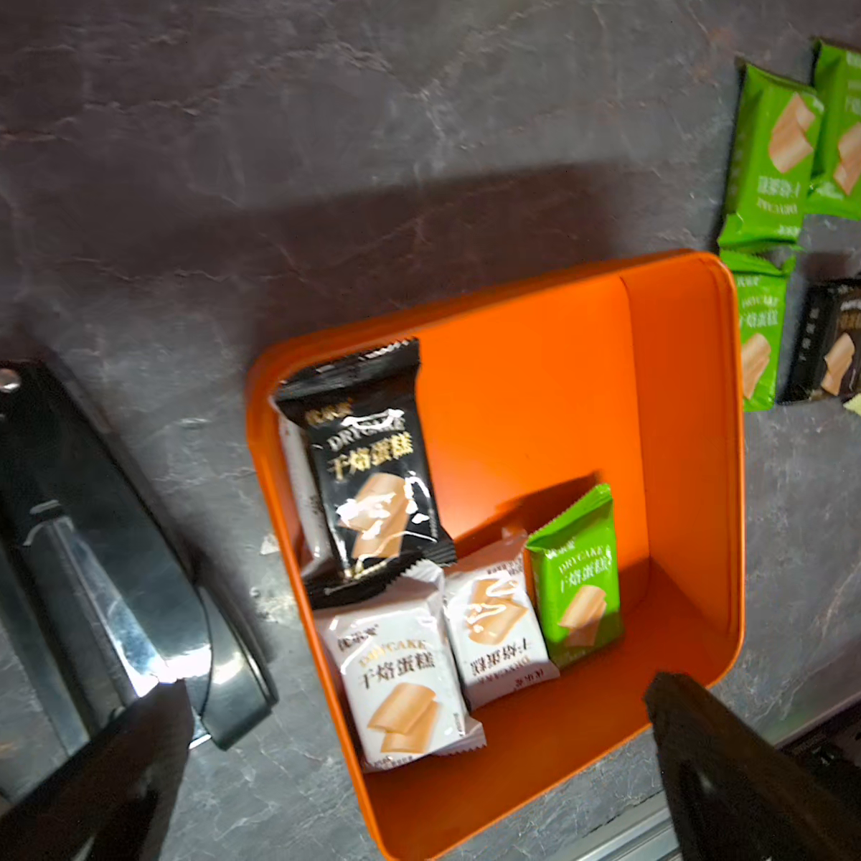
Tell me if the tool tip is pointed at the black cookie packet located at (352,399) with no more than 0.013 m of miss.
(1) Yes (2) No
2
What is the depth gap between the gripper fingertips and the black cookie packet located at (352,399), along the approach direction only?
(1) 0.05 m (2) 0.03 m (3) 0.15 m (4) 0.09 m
4
